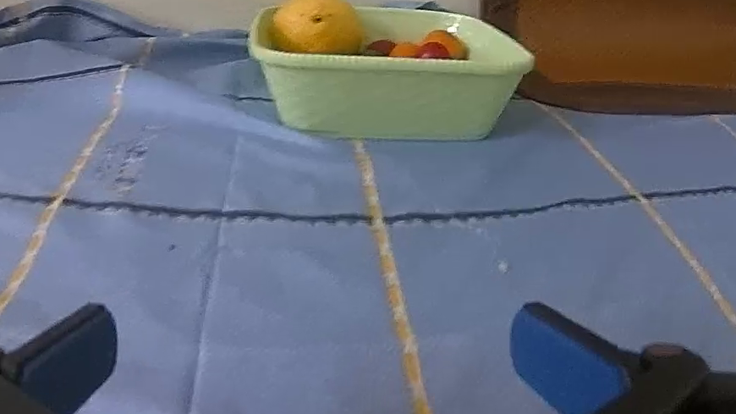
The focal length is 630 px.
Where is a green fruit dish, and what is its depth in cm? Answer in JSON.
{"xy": [386, 94], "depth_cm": 35.4}
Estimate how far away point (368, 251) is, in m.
0.273
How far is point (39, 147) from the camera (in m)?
0.341
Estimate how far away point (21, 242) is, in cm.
25.8
